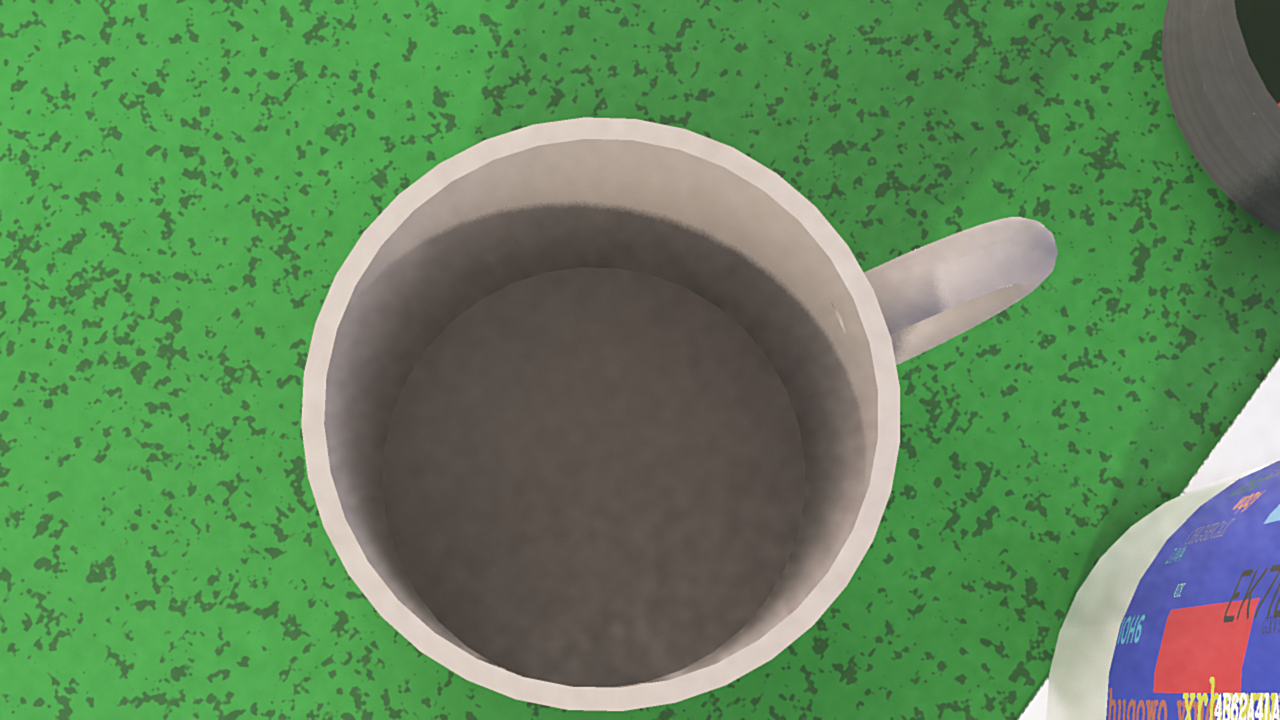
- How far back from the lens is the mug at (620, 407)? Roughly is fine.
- 355 mm
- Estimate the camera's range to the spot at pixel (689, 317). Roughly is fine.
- 358 mm
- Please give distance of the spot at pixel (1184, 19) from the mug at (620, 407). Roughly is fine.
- 122 mm
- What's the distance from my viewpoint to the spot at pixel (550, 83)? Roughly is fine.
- 368 mm
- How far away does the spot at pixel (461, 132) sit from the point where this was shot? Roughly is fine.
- 366 mm
